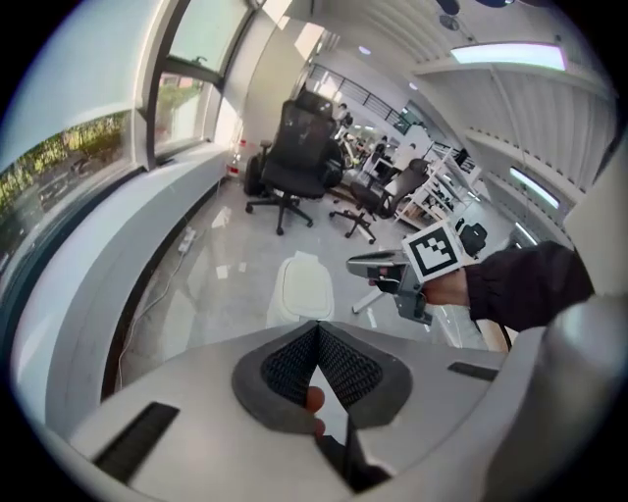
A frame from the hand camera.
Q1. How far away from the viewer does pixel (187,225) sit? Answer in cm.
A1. 89.2

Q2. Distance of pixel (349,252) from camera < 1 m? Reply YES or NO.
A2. NO.

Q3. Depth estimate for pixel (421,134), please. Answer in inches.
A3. 142.7

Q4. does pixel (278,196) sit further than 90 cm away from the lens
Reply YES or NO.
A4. YES.

